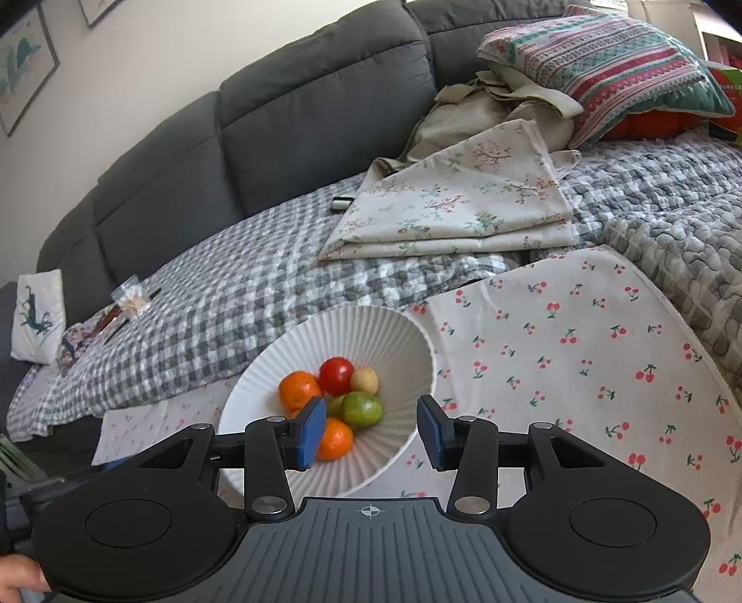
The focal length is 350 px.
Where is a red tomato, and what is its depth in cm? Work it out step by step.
Pixel: (335, 375)
Opposite edges: (318, 374), (351, 378)
Apparent size = √((351 - 318)² + (378 - 374)²) = 33 px
True size ≈ 3.1 cm
Distance = focal length × true size / apparent size = 350 × 3.1 / 33 = 32.9 cm
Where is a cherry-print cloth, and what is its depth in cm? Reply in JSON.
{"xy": [580, 352], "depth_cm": 24.2}
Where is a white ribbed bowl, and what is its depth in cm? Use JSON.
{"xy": [287, 352], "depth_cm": 36.9}
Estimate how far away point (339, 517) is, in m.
0.05
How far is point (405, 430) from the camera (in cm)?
23.2
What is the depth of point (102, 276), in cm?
95.4
